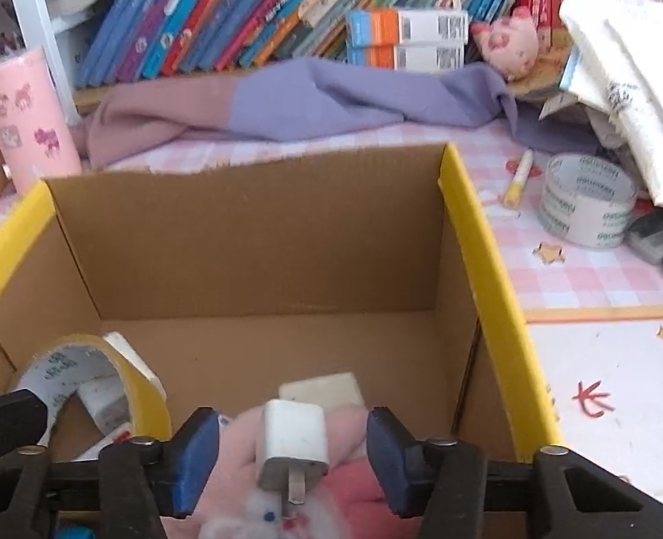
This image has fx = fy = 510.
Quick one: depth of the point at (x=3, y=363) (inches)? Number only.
8.5
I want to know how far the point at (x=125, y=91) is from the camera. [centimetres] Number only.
57.1
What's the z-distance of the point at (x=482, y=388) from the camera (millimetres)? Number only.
193
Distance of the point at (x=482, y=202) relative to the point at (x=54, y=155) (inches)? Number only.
17.3
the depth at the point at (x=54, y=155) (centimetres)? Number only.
48.6
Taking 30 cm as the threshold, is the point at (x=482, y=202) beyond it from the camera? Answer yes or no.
yes
